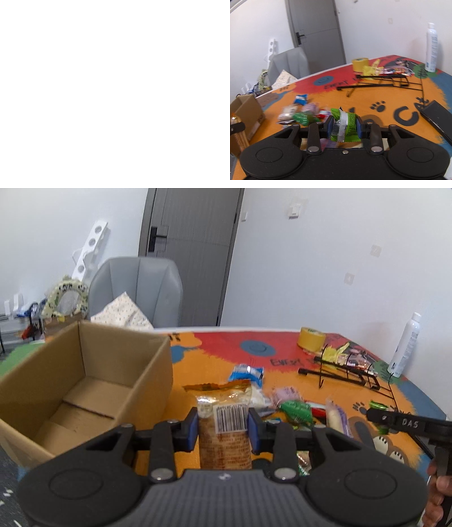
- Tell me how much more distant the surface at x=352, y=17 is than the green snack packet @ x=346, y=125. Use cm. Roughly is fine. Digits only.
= 104
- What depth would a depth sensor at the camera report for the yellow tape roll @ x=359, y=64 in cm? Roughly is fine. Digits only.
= 47
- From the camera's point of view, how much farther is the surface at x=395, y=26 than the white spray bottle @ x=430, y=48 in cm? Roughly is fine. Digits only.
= 29
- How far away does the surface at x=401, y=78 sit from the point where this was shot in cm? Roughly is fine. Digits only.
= 37
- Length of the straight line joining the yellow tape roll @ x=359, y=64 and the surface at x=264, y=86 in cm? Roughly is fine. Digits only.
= 172
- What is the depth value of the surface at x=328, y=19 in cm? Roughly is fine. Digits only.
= 165
